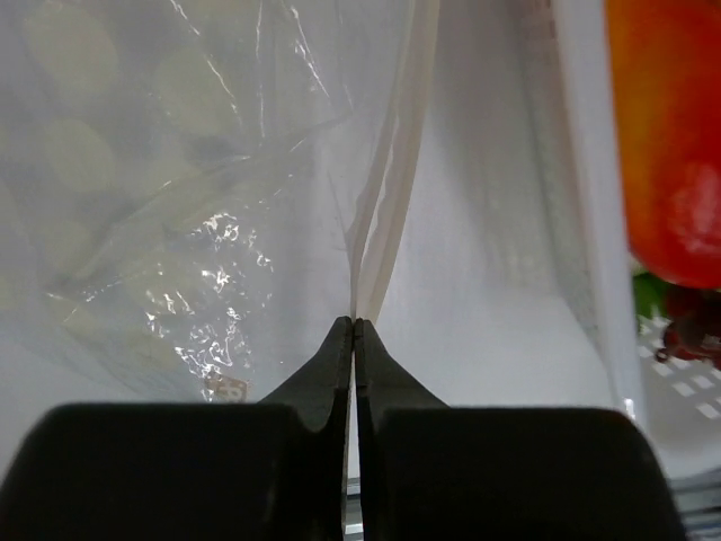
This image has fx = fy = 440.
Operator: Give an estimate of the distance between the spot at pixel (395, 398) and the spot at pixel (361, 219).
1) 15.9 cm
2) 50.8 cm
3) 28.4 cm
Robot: 1
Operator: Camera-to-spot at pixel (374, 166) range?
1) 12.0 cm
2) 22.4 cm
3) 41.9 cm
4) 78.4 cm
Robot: 2
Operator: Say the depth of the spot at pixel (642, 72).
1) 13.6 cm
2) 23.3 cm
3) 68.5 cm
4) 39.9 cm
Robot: 1
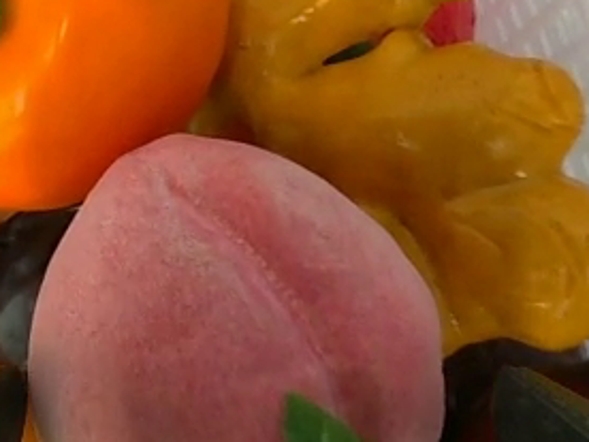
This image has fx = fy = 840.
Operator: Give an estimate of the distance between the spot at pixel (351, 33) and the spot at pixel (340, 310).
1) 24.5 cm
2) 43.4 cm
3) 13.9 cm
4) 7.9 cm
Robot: 4
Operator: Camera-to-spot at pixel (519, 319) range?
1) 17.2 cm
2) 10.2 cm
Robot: 1
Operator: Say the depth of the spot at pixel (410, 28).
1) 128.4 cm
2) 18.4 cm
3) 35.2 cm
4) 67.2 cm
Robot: 2
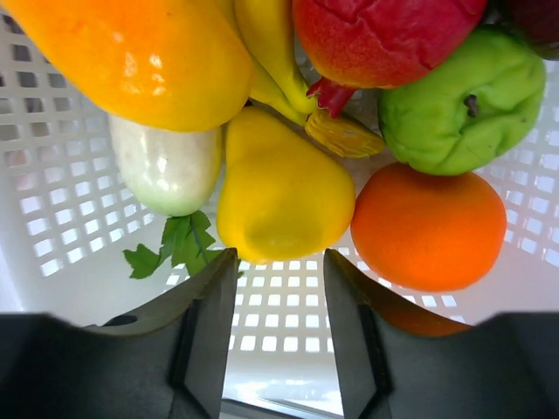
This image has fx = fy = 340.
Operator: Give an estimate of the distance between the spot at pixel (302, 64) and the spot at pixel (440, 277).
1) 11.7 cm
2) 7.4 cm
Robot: 1
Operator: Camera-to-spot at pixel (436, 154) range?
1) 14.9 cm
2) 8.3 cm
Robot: 1
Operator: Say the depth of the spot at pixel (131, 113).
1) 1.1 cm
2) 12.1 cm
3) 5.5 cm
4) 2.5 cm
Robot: 2
